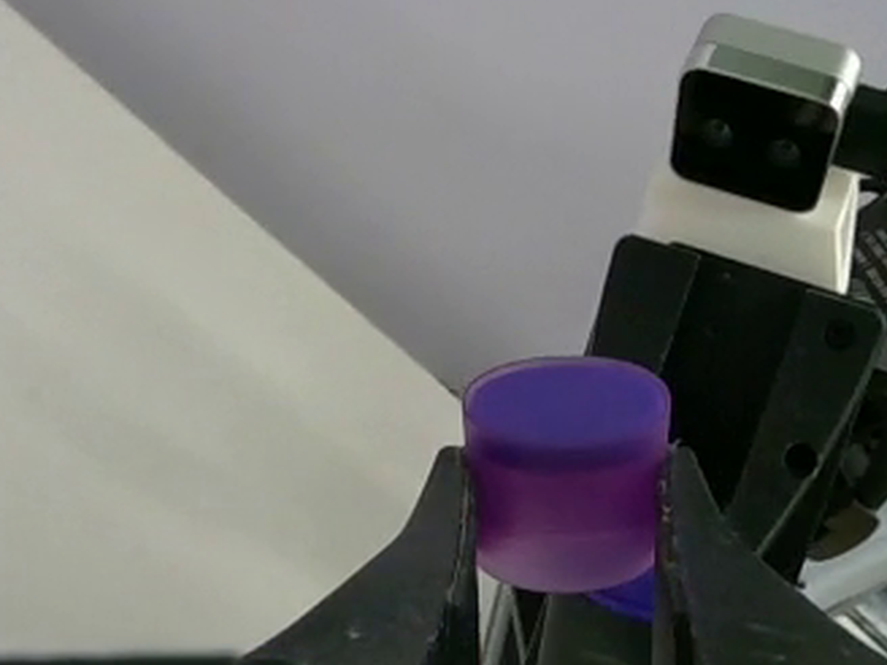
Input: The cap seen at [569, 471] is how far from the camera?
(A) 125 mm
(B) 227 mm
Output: (A)
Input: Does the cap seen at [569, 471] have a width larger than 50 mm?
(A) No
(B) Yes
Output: (A)
